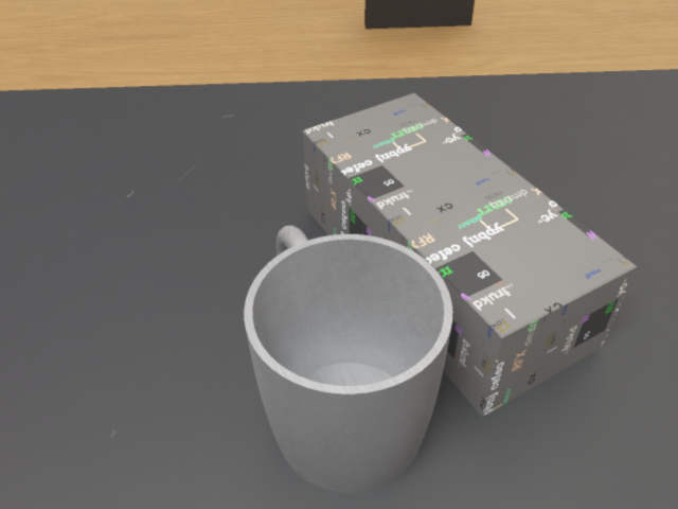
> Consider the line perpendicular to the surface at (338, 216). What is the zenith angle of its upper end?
90°
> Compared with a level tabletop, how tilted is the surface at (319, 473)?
84°
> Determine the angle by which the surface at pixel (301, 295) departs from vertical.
2°
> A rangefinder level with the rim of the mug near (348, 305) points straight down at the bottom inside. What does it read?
8.2 centimeters
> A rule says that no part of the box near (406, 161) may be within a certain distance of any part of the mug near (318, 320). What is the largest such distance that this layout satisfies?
1.6 centimeters
